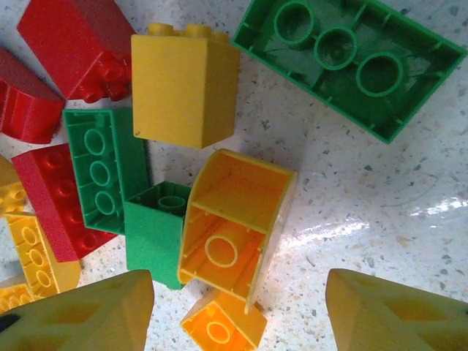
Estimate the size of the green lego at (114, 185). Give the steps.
Real span ≈ 6.3 cm
Endpoints: (100, 110), (123, 233)
Span in pixels = √((123 − 100)² + (233 − 110)²) = 125 px
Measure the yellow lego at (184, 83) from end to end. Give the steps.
Real span ≈ 4.2 cm
Endpoints: (183, 144), (186, 27)
Span in pixels = √((186 − 183)² + (144 − 27)²) = 117 px
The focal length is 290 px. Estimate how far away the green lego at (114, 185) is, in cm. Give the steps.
Distance from the camera = focal length × real span ÷ span in pixels = 290 × 6.3 ÷ 125 = 14.6 cm
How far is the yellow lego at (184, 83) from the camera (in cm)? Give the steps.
Distance from the camera = focal length × real span ÷ span in pixels = 290 × 4.2 ÷ 117 = 10.4 cm
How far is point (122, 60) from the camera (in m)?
0.12
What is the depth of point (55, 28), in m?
0.12
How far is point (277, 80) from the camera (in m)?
0.12
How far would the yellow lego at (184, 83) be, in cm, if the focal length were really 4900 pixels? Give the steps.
Distance from the camera = focal length × real span ÷ span in pixels = 4900 × 4.2 ÷ 117 = 175.9 cm
